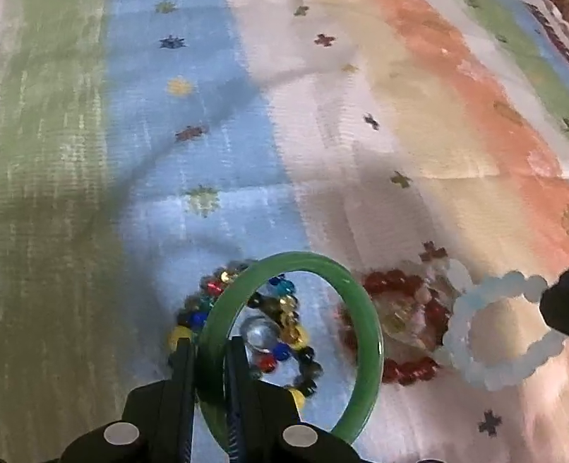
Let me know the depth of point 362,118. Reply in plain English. Somewhere near 331 mm.
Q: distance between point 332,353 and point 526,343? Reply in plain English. Best guess: 149 mm.
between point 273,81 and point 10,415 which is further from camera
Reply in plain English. point 273,81
